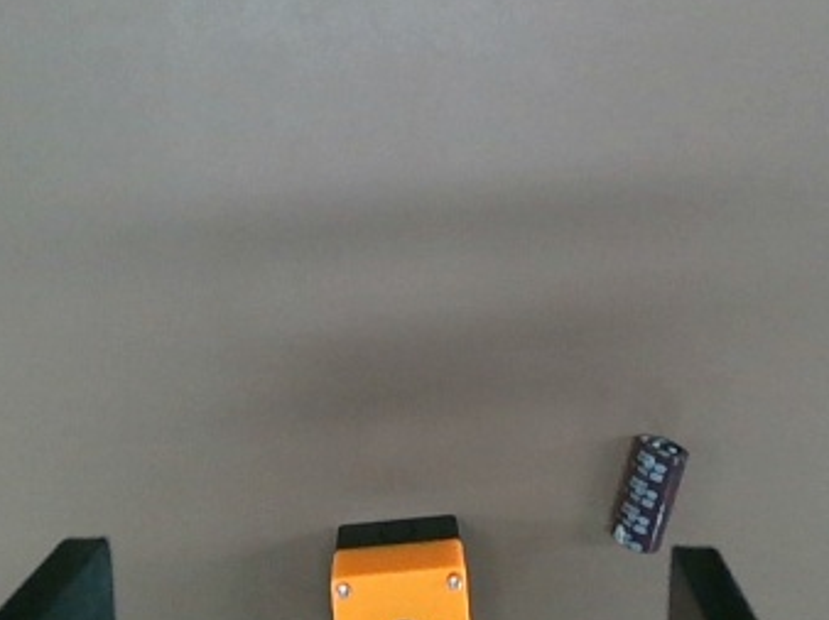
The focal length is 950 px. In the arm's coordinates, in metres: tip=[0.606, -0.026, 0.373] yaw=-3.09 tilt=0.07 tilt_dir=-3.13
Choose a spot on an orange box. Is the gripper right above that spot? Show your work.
Orange box: pixel (398, 574)
Spot straight below the gripper: (393, 252)
Error right in the image: about 0.000 m
Error up in the image: about -0.165 m
Image right, in the arm's axes = (cos(yaw), sin(yaw)) = (cos(-3.09), sin(-3.09)) = (-0.999, -0.052)
Image up, in the arm's axes = (-sin(yaw), cos(yaw)) = (0.052, -0.999)
Move = error right * image right + error up * image up = 0.000 * (-0.999, -0.052) + (-0.165) * (0.052, -0.999) = (-0.009, 0.165) m
Goal = tip + move = (0.606, -0.026) + (-0.009, 0.165) = (0.597, 0.139) m
Length of the move = sqrt((-0.009)^2 + 0.165^2) = 0.165 m
Lined up (within 0.02 m)? 0.165 >= 0.02, so no
